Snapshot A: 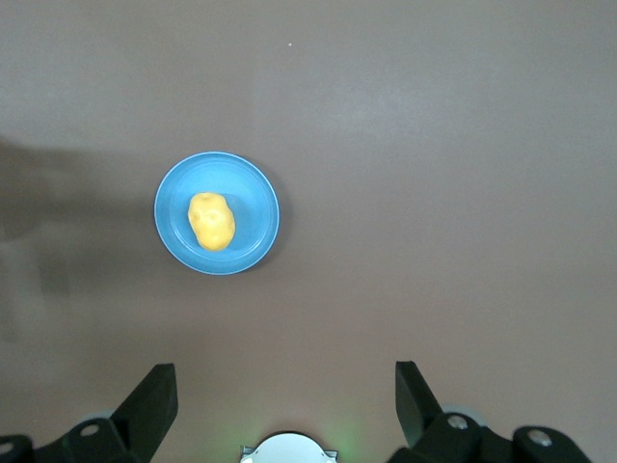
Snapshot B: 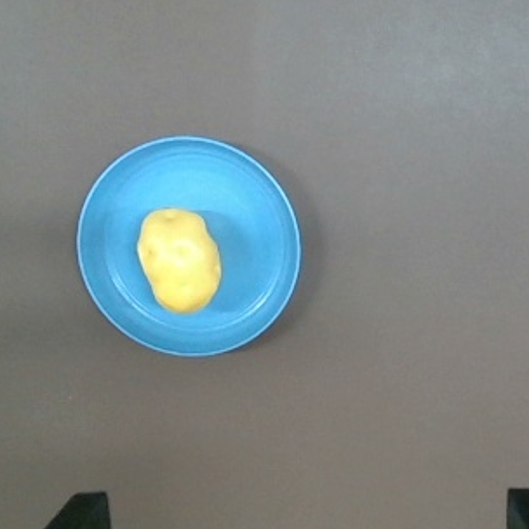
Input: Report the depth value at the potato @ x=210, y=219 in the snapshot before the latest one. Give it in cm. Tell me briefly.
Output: Close to 55.5 cm.
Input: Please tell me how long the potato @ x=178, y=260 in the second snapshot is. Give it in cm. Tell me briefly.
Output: Approximately 9.0 cm.
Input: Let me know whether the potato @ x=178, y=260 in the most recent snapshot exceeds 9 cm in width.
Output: No.
